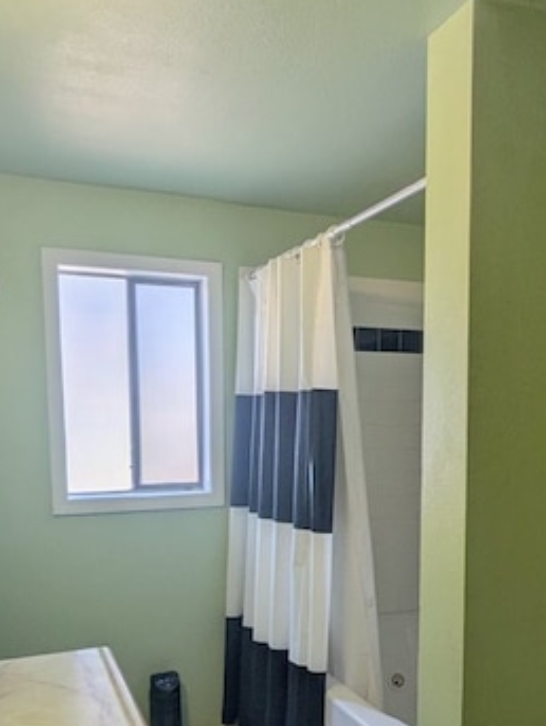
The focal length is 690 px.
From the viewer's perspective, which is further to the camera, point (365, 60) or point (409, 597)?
point (409, 597)

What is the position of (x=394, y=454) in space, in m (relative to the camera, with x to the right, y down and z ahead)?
(0.52, 0.40, 2.79)

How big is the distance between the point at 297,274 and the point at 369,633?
134cm

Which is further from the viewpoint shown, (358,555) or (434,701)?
(358,555)

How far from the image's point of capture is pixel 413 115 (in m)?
2.20

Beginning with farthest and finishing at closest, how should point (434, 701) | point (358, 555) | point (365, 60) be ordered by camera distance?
point (358, 555) > point (365, 60) > point (434, 701)

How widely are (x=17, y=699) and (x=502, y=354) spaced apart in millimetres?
1318

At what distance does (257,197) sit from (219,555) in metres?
1.53

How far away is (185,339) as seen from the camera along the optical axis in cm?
312

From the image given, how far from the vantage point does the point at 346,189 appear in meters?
2.94

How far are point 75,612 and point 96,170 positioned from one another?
1705 mm

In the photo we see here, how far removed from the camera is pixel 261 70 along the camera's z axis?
1.99 m

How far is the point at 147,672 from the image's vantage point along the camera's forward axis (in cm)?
280

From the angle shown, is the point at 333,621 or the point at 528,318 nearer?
the point at 528,318

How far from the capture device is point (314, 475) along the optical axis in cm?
237

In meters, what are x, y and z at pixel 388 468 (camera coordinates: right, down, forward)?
(0.49, 0.46, 2.78)

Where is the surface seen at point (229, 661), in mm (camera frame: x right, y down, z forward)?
(-184, 1343, 2879)

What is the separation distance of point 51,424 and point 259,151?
129cm

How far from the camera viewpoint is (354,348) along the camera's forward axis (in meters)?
2.63

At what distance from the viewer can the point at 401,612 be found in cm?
271

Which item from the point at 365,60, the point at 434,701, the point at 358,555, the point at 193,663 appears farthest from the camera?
the point at 193,663

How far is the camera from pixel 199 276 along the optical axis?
10.1 ft

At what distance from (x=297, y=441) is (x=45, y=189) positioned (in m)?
1.38
